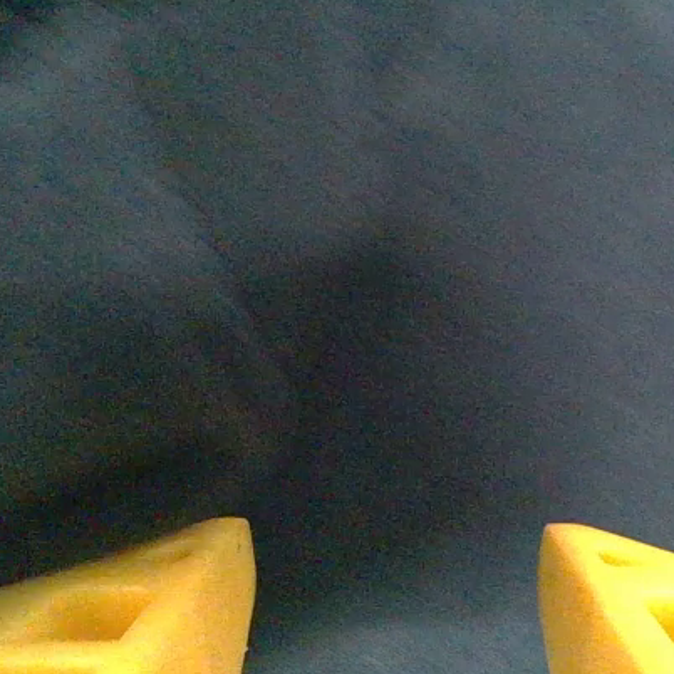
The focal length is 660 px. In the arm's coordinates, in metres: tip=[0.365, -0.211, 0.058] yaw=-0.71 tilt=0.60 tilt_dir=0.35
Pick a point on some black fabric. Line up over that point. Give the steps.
Black fabric: pixel (530, 212)
Where the gripper would land: (332, 497)
Offset right in the image ≈ 0.041 m
Offset up in the image ≈ 0.059 m
Image right, in the arm's axes = (cos(yaw), sin(yaw)) = (cos(-0.71), sin(-0.71)) = (0.758, -0.652)
Image up, in the arm's axes = (-sin(yaw), cos(yaw)) = (0.652, 0.758)
Move = offset right × image right + offset up × image up = 0.041 × (0.758, -0.652) + 0.059 × (0.652, 0.758) = (0.070, 0.018) m
Goal = tip + move = (0.365, -0.211) + (0.070, 0.018) = (0.435, -0.193) m
Length of the move = √(0.070² + 0.018²) = 0.072 m
Lined up before the move (within 0.02 m)? 0.072 ≥ 0.02, so no
